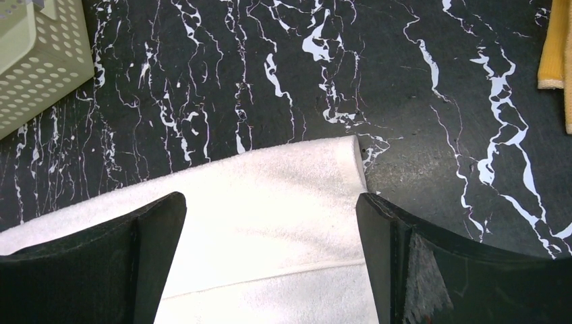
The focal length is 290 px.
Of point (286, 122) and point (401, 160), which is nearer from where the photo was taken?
point (401, 160)

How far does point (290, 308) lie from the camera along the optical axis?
10.61 inches

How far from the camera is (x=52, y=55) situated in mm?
353

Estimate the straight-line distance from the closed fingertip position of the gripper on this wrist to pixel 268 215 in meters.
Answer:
0.14

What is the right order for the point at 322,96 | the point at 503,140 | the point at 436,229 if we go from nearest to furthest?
the point at 436,229, the point at 503,140, the point at 322,96

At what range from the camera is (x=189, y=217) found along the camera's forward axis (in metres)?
0.31

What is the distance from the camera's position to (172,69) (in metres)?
0.36

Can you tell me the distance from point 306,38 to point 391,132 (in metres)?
0.13

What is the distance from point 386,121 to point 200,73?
0.22 m

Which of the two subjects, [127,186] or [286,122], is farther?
[127,186]

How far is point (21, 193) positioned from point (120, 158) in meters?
0.20

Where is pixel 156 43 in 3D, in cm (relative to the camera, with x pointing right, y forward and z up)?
(-17.1, 38.1, 15.9)

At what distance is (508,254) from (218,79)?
321 mm

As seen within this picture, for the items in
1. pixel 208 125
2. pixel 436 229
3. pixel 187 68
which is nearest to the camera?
pixel 436 229

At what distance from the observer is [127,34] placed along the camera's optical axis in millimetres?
403

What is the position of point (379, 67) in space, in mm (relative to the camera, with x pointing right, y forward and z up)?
(88, 274, 91)

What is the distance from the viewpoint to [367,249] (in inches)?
5.21

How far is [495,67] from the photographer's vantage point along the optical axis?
0.789 ft

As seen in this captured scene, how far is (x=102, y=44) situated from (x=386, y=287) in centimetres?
48.5

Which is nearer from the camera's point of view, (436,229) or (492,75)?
(436,229)

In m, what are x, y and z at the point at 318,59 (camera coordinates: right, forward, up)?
(0.032, 0.297, 0.108)

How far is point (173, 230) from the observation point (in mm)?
132

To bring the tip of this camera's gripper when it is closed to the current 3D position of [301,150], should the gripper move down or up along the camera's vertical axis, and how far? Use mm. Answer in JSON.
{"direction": "up", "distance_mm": 30}

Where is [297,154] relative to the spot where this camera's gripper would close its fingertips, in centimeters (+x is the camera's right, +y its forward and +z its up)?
(1.9, 11.5, 2.7)

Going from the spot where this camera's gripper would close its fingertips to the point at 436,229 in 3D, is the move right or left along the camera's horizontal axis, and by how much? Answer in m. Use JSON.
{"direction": "right", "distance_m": 0.056}

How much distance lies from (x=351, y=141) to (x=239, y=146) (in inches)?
4.92

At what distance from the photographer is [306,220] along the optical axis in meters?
0.27
